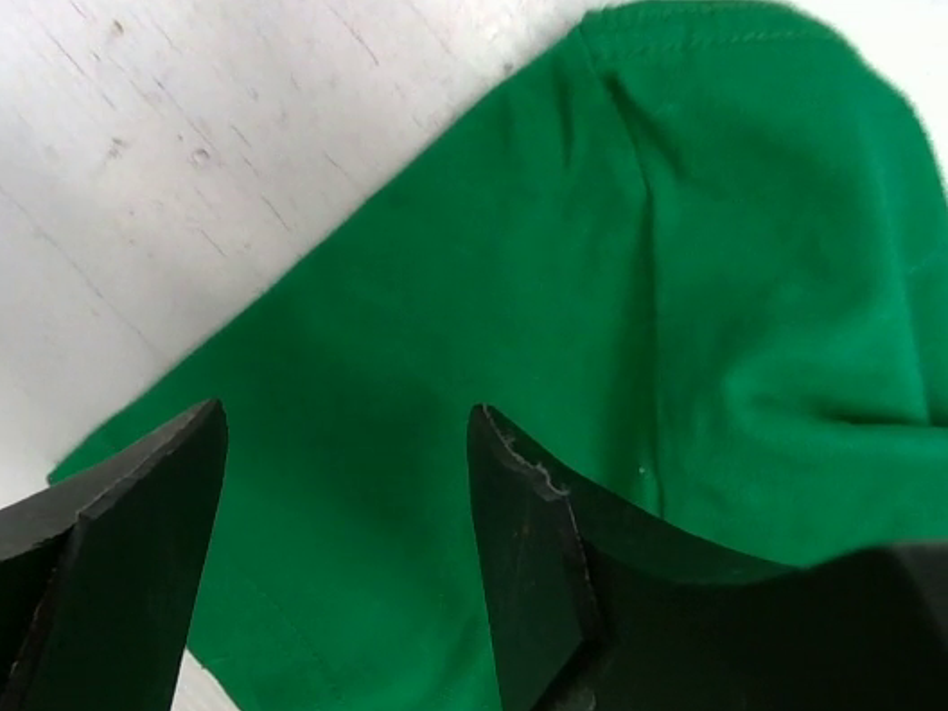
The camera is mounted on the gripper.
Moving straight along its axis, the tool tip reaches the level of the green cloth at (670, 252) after 3.1 centimeters.
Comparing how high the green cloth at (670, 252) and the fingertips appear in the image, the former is higher.
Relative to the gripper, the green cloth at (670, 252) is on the right.
